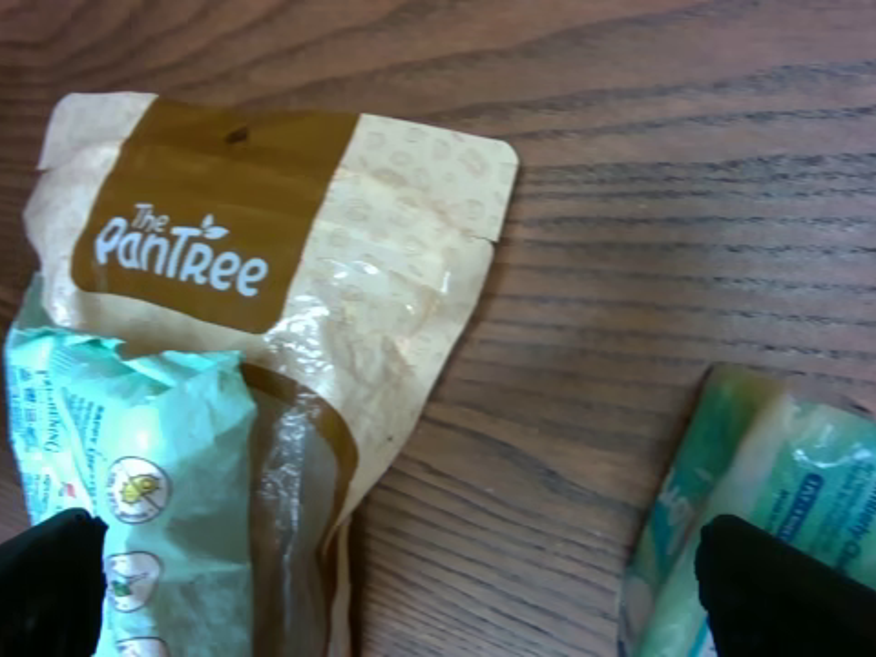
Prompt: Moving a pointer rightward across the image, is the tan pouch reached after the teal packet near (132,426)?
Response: yes

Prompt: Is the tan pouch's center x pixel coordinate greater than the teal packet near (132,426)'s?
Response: yes

